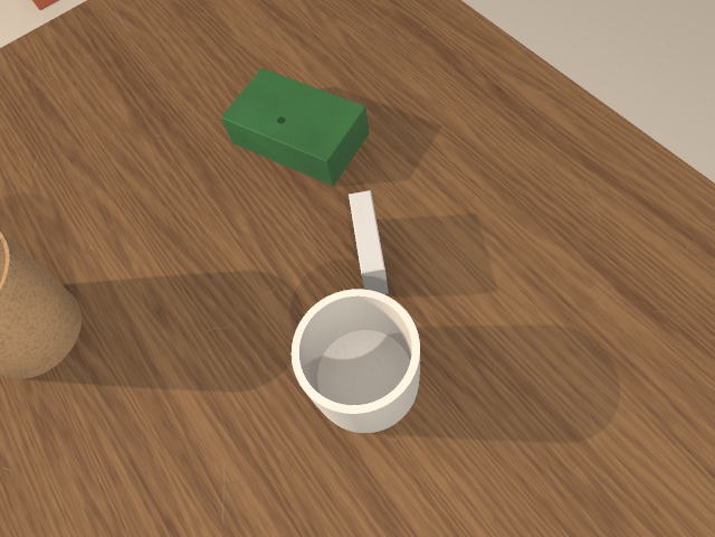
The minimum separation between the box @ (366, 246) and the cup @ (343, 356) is 0.8 inches.
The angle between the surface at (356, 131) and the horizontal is 89°.
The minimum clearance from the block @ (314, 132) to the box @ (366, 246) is 1.4 inches.
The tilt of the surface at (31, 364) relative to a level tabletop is 85°.
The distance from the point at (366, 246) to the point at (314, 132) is 4.2 inches.
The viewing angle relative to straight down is 27°.
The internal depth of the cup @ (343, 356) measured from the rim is 2.0 inches.
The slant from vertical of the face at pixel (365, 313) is 1°.
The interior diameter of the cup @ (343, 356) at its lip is 2.3 inches.
